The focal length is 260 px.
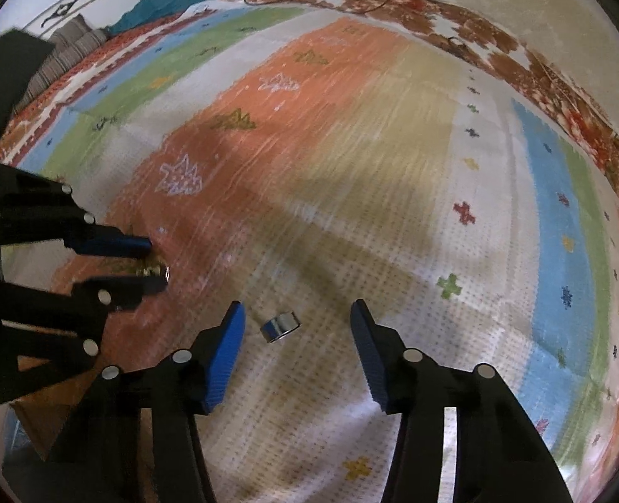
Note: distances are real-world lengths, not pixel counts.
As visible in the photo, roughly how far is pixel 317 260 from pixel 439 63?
1.187 feet

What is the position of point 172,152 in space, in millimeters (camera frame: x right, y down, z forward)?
(-108, -78, 170)

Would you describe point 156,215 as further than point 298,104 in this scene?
No

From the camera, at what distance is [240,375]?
0.383 feet

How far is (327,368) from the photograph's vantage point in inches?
4.71

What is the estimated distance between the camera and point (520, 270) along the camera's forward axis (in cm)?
14.2

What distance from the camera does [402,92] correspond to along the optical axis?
0.215 meters

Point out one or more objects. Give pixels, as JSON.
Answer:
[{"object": "silver band", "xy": [280, 327]}]

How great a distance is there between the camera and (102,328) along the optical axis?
3.17 inches

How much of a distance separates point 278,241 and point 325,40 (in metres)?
0.300

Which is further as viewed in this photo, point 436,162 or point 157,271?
point 436,162

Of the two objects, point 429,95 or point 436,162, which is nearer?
point 436,162

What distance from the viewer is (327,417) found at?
10.9 centimetres

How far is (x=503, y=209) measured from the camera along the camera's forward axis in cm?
16.3

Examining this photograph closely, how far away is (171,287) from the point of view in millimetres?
133

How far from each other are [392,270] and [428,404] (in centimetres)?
9.1

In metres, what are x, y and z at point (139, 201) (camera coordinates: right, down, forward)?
(-0.122, -0.035, 0.152)

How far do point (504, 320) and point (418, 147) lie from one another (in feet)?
0.474
